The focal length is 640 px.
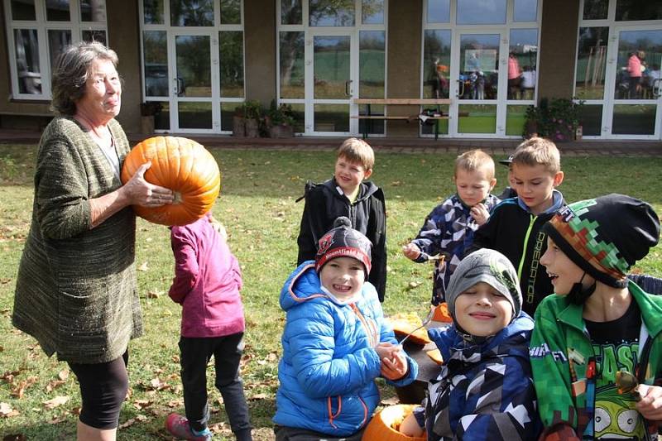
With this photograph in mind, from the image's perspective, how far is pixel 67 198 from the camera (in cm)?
276

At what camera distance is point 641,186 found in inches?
435

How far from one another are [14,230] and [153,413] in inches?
218

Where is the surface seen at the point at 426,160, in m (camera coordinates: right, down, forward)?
(2.13, -1.34, 14.33)

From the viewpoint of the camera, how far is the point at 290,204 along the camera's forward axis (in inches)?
400

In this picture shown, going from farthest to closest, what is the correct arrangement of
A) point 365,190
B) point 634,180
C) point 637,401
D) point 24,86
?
point 24,86 > point 634,180 > point 365,190 > point 637,401

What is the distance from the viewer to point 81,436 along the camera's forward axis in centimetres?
309

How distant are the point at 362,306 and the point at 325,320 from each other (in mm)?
265

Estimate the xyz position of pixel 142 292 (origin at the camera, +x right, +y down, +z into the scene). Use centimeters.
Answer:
(-188, 72, 642)

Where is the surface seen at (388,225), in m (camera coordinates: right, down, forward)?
(0.78, 0.07, 8.77)

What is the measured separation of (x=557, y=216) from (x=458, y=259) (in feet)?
6.62

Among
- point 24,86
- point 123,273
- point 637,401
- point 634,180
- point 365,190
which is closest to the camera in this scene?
point 637,401

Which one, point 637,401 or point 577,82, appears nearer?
point 637,401

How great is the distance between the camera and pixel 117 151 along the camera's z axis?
3.12 m

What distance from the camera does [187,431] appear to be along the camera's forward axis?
3857 millimetres

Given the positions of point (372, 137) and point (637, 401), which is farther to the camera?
point (372, 137)

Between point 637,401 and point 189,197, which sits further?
point 189,197

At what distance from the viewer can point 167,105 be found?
19641mm

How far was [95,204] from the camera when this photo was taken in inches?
110

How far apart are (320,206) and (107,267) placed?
1735 mm

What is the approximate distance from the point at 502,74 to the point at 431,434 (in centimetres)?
1681

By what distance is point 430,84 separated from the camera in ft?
60.5

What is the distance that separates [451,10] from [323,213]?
15079mm
